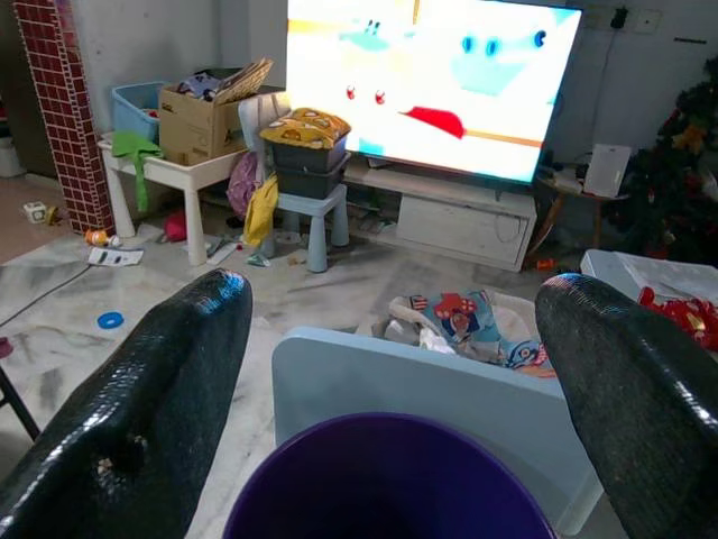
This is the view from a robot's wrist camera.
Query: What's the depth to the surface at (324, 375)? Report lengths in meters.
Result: 0.519 m
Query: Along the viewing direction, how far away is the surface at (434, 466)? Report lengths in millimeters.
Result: 483 mm
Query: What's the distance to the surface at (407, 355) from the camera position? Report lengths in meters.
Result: 0.496 m
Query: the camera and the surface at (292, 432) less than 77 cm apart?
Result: yes
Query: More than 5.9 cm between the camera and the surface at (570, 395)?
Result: yes
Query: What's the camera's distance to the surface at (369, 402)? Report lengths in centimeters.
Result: 51.6 cm
